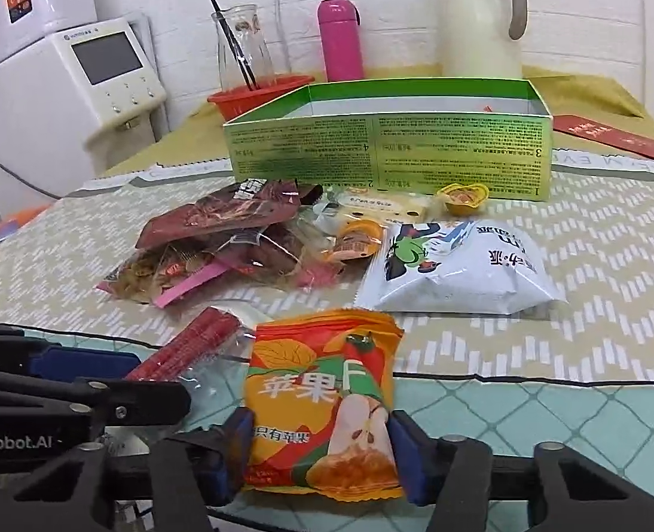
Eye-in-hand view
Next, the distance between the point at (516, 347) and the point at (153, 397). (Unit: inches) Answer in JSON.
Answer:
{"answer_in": 6.3}
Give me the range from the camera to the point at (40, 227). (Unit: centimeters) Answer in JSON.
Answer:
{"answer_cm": 47.2}
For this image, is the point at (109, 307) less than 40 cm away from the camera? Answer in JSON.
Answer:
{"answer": true}
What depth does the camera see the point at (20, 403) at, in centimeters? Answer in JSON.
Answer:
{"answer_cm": 10.0}
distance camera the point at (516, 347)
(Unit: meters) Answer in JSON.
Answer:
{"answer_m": 0.193}
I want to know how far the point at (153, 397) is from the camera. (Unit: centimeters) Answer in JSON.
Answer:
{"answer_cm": 15.8}
